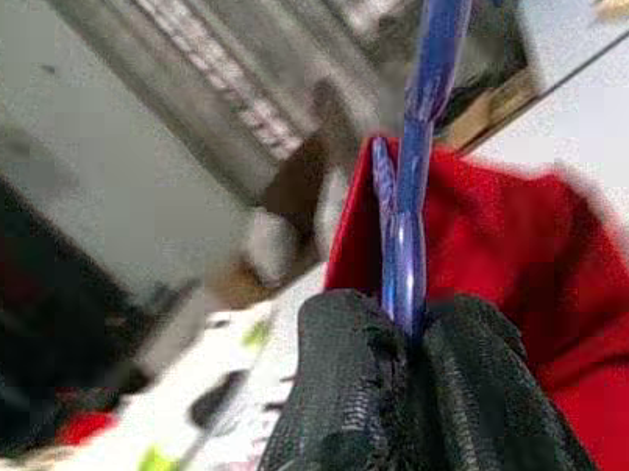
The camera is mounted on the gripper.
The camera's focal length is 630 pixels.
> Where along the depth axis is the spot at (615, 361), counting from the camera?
Around 26.7cm.
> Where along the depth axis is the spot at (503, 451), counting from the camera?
Around 6.0cm.
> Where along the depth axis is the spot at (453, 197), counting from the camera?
Around 24.8cm.
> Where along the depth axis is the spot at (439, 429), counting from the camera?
Around 6.6cm.
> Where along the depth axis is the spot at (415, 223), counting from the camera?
Around 9.7cm.
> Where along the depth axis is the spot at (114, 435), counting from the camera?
Around 80.7cm.
